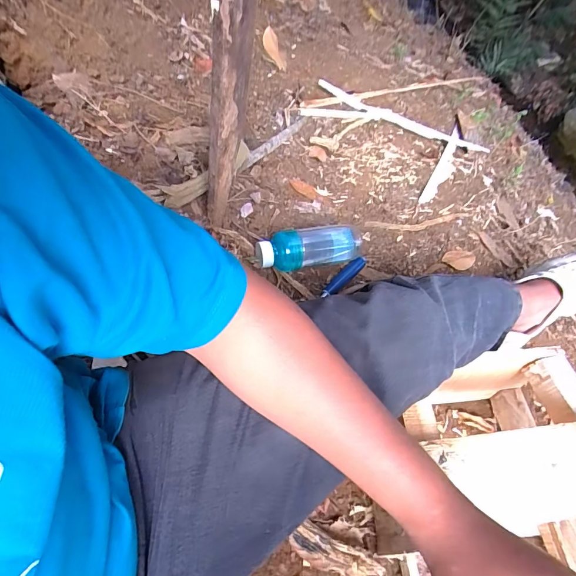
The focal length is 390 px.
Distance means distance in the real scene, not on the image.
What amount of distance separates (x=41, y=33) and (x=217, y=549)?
980mm

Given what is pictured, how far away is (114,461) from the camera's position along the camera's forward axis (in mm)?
303

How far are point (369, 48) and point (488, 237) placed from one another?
1395mm

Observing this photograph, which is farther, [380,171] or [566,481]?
[380,171]

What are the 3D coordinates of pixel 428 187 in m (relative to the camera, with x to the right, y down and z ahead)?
(0.364, -0.262, 1.018)

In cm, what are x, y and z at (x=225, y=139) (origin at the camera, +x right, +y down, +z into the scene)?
(-9.6, -23.1, 60.9)

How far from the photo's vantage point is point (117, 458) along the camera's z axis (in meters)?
0.306

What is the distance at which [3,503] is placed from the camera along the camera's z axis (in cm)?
18.2

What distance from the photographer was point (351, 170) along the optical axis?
3.319 feet

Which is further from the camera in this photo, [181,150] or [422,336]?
[181,150]

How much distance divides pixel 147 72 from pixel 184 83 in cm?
9.1

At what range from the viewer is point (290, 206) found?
841mm

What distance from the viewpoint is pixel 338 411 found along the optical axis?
27.4 centimetres

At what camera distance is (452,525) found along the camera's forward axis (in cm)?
24.7

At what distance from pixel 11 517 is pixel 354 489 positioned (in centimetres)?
49.0

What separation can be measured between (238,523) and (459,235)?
2.710 ft

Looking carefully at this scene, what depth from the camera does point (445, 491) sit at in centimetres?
25.9

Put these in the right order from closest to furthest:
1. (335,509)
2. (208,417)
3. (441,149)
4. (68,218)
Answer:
1. (68,218)
2. (208,417)
3. (335,509)
4. (441,149)

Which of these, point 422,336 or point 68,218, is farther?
point 422,336

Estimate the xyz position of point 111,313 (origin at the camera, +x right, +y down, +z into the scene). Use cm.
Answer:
(-9.6, 1.4, 21.3)

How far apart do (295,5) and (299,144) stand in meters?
1.394

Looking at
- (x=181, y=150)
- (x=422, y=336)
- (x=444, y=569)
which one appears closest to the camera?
(x=444, y=569)

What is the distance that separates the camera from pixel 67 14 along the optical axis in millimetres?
855
